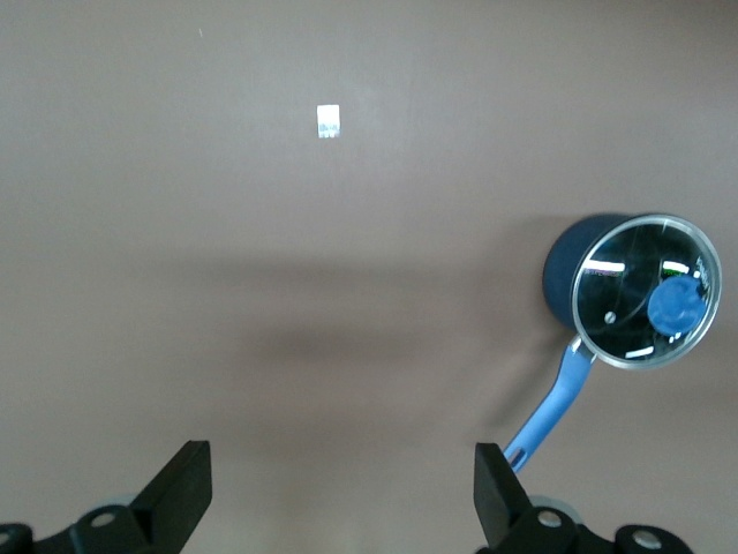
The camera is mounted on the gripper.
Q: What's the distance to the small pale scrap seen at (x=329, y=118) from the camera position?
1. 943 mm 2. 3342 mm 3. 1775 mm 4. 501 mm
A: 4.
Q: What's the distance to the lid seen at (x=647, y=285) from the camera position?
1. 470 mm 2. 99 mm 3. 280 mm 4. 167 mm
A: 1.
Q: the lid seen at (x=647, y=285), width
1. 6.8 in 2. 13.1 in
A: 1.
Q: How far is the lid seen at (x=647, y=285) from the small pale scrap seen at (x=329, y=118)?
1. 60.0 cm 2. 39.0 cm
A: 2.
